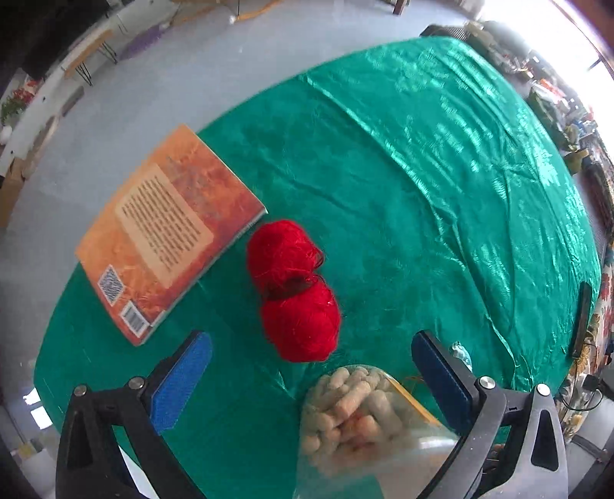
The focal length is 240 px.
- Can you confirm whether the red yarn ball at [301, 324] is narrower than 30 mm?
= no
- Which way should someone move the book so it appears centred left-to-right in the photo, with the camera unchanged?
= right
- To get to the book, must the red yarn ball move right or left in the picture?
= left
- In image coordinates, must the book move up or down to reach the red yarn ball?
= down
